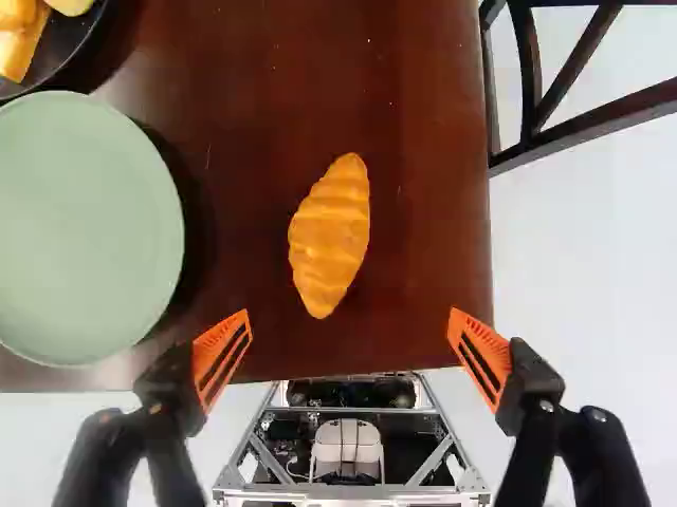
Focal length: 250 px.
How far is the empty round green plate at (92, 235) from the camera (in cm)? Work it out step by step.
Actual span ≈ 24.1 cm
Opposite edges: (92, 98), (92, 362)
Span in the image = 362 − 98 = 264 px
Distance = focal length × actual span ÷ span in the image = 250 × 24.1 ÷ 264 = 22.8 cm
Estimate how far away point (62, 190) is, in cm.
21.9
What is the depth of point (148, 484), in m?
1.030
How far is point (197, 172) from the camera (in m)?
0.234
